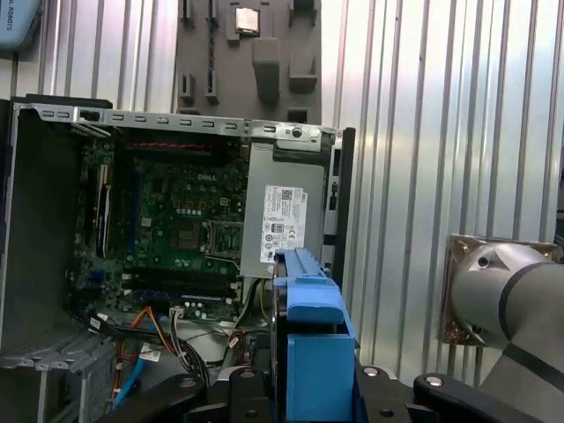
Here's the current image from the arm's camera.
Looking at pixel (199, 369) and pixel (545, 206), what sits nearer the lens is pixel (199, 369).
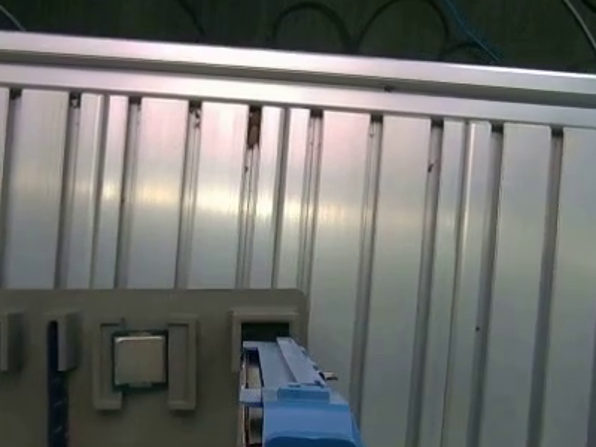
Looking at pixel (8, 195) and pixel (288, 443), what sits nearer the lens is pixel (288, 443).
